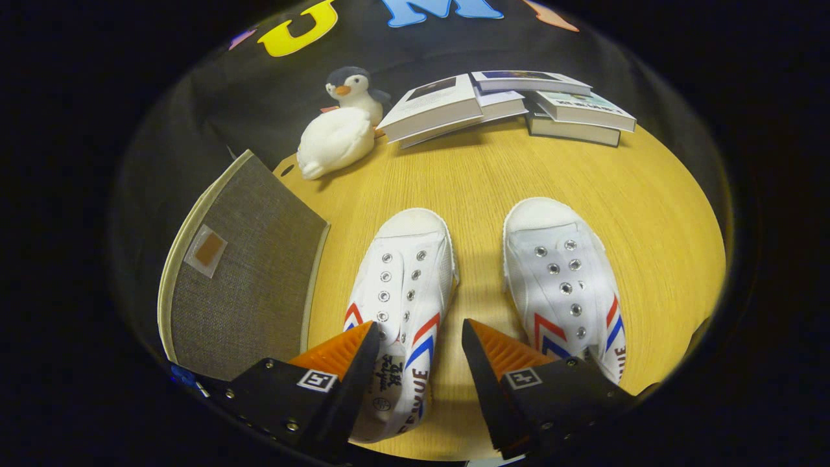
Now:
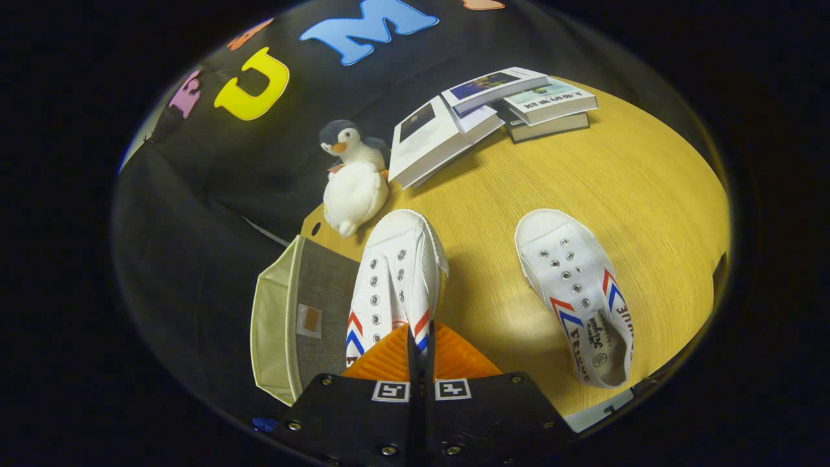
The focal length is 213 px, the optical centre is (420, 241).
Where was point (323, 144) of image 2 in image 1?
[328, 84]
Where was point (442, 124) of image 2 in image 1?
[458, 91]
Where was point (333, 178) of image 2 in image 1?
[320, 117]
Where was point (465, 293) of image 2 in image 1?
hidden
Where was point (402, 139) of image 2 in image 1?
[410, 98]
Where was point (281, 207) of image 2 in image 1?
[264, 143]
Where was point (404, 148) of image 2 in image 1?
[408, 105]
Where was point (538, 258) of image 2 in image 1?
[532, 254]
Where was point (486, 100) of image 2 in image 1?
[516, 86]
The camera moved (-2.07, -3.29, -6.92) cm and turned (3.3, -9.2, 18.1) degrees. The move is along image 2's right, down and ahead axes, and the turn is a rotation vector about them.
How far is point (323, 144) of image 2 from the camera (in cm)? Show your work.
Match in image 1: (328, 84)
Lens distortion: too large to triangulate
Estimated depth ≈ 43.7 cm
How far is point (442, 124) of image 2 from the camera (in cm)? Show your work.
Match in image 1: (458, 91)
Lens distortion: too large to triangulate
Estimated depth ≈ 33.9 cm
